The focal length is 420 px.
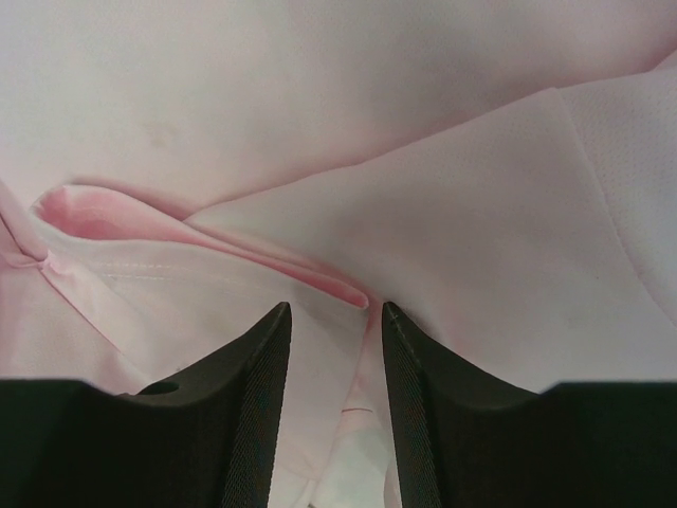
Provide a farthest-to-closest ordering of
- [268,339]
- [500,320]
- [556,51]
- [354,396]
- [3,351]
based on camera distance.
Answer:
[3,351]
[354,396]
[500,320]
[556,51]
[268,339]

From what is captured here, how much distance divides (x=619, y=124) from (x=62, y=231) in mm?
231

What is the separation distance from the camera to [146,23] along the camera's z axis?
15.2cm

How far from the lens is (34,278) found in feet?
0.728

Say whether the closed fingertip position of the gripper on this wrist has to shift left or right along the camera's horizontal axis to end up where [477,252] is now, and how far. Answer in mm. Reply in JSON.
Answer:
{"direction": "right", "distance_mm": 48}

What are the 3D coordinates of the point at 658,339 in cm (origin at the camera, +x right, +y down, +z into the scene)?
(12.0, 3.0, 15.4)

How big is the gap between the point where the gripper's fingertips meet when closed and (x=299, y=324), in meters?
0.045

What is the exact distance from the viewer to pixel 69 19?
15.9 cm

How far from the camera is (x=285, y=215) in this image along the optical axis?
0.519ft

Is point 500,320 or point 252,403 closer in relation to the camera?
point 252,403

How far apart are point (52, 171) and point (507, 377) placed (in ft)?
0.728

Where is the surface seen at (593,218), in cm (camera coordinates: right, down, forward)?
(8.7, -1.4, 14.0)

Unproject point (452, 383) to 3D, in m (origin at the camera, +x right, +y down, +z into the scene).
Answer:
(0.021, 0.023, 0.077)

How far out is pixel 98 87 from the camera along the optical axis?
16.7 cm

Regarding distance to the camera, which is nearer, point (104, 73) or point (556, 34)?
point (556, 34)

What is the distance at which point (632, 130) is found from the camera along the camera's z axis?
0.424ft

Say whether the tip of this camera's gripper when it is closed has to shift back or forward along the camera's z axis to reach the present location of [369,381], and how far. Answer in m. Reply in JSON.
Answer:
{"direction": "forward", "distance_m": 0.046}

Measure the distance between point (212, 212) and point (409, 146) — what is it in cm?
8.8

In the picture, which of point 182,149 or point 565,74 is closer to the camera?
point 565,74

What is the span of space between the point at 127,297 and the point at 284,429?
106mm

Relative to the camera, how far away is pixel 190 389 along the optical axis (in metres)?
0.073

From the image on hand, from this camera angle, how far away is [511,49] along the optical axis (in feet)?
0.421

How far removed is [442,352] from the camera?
96 millimetres

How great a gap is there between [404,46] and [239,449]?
127 millimetres

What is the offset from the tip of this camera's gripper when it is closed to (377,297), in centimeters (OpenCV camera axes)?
(1.6, -0.4, 1.4)

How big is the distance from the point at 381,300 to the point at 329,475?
12.5 centimetres

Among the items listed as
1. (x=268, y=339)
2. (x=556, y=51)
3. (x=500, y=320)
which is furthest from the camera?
(x=500, y=320)
